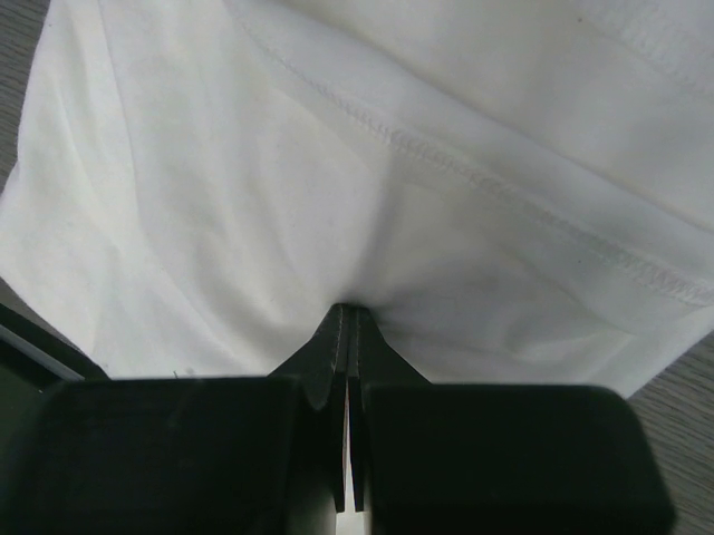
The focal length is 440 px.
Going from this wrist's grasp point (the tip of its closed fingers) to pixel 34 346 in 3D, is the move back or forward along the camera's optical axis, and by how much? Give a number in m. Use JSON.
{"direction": "forward", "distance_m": 0.093}

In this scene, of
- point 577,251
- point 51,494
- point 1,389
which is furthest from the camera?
point 1,389

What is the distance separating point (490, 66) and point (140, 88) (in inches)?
4.28

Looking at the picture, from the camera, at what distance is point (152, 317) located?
0.17m

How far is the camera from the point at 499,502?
1.17 inches

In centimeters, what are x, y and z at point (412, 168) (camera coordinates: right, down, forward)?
(1.5, -2.7, 12.1)

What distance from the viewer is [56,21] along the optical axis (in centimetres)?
14.4

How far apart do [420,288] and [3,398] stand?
0.27 meters

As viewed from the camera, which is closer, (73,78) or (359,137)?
(359,137)

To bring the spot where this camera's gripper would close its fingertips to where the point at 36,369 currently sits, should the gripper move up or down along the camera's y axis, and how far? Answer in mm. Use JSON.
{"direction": "down", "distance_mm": 40}

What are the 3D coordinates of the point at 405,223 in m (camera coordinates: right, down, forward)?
(0.014, -0.013, 0.128)

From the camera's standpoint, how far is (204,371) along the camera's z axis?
167 millimetres

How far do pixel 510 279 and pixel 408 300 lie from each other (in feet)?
0.10

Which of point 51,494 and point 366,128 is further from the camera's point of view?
point 366,128

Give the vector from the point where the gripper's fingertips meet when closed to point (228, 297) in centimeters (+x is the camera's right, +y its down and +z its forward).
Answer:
(-4.3, -0.7, 0.4)

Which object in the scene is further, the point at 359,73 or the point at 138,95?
the point at 138,95

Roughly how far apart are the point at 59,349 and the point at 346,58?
0.22 m

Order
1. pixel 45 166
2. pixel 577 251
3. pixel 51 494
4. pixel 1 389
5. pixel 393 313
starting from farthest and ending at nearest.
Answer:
pixel 1 389 → pixel 45 166 → pixel 393 313 → pixel 577 251 → pixel 51 494

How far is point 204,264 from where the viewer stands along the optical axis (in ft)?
0.50

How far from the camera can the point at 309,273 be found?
0.462 feet

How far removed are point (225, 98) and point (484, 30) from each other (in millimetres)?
77

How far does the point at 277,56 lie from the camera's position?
0.407ft

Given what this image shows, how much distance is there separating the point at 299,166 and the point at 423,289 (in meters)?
0.05

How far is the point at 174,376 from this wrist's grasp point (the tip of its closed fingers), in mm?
85

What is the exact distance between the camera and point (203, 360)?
166 mm

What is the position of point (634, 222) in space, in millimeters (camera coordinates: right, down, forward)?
(70, -11, 110)

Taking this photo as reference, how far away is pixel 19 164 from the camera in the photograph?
164 millimetres
